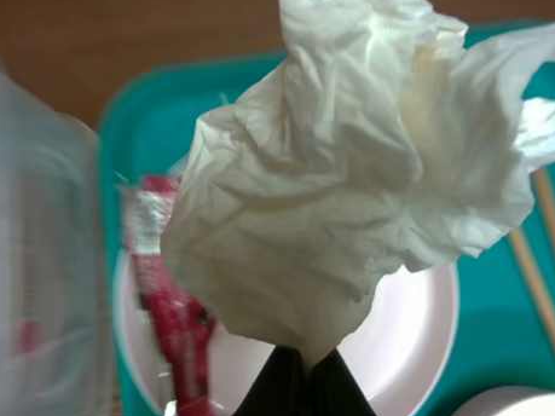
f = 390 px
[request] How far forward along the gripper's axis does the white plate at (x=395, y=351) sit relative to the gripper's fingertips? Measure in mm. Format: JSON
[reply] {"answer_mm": 99}
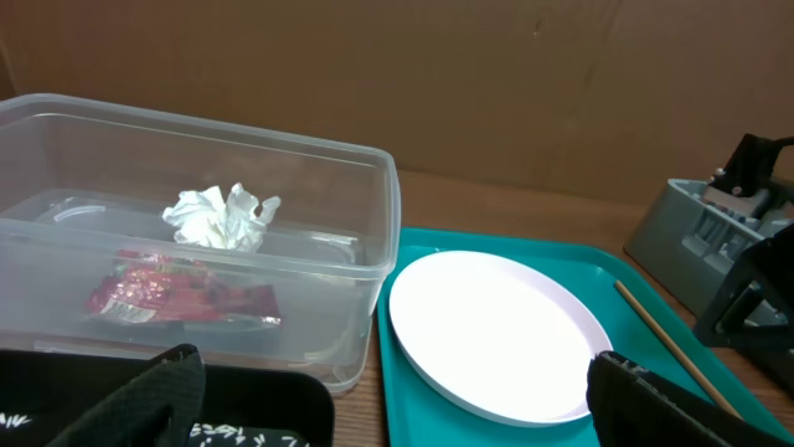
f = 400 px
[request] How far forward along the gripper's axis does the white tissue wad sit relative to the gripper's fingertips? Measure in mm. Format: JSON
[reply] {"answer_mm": 222}
